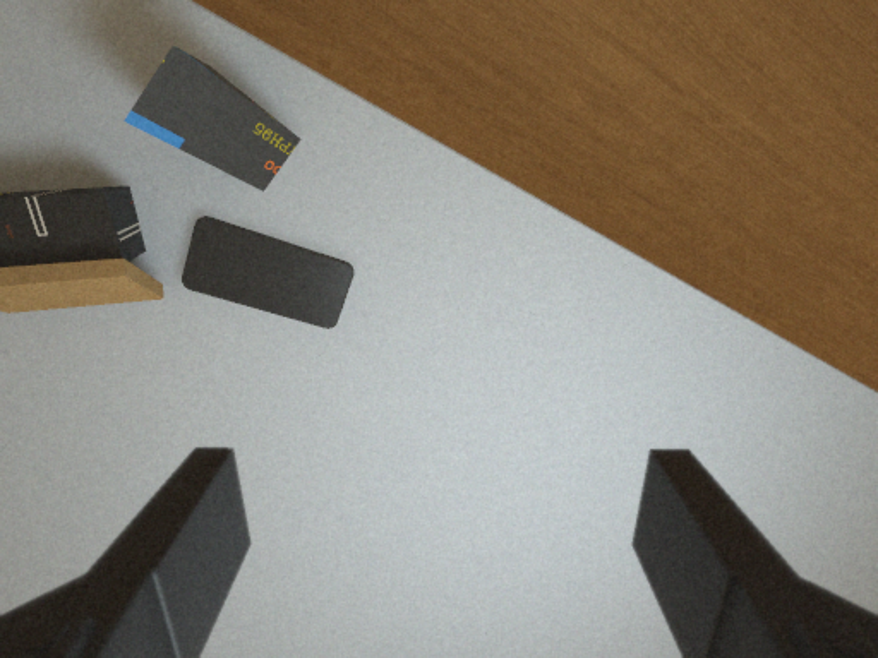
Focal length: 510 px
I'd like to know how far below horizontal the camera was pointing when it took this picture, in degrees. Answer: about 66°
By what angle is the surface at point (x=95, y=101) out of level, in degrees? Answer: about 0°
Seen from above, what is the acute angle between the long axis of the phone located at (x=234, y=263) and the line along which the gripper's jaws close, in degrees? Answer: about 22°
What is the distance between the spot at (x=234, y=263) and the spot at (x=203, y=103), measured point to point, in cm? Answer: about 15.0 cm
